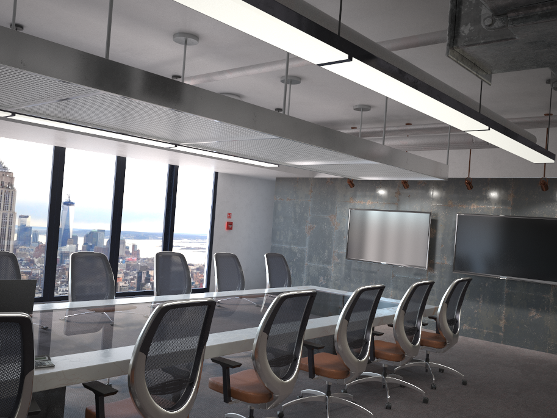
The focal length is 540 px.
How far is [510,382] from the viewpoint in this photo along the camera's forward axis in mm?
6025

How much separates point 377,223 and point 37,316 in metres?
6.58

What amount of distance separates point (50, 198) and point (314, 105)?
14.6 ft

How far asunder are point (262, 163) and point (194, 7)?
19.1 feet

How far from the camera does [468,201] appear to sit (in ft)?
28.6

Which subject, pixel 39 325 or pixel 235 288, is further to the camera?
pixel 235 288

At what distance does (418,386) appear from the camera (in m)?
5.62

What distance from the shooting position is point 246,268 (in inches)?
476

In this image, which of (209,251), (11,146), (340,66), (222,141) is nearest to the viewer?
(340,66)

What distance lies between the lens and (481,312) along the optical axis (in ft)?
27.8

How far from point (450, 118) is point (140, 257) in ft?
24.2

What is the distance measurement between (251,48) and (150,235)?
556 centimetres

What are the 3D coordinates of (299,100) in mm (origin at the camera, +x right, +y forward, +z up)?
(296, 7744, 1542)

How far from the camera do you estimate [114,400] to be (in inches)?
179

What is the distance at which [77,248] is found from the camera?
9.10m

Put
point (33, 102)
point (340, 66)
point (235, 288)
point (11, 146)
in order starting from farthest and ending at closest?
point (11, 146) > point (235, 288) > point (33, 102) > point (340, 66)

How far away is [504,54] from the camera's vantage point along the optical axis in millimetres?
3170

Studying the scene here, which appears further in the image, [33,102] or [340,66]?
[33,102]

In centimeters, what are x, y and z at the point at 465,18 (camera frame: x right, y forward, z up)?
(107, 310, 109)

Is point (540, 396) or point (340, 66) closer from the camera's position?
point (340, 66)

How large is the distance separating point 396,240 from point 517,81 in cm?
392

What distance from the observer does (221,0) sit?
2123 mm

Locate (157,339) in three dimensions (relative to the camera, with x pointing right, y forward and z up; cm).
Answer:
(-65, 289, -70)
